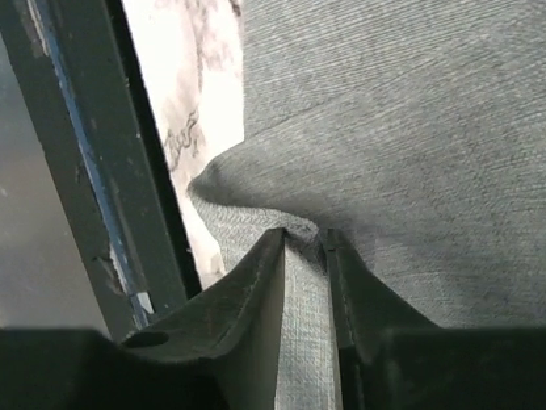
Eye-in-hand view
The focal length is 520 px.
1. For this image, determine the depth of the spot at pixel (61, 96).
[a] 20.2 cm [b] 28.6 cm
b
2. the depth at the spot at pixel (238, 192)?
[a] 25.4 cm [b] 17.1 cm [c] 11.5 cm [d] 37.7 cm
b
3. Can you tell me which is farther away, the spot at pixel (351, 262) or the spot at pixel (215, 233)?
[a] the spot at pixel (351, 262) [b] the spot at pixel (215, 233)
b
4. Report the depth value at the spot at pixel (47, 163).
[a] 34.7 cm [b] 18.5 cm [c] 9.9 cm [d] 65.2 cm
a
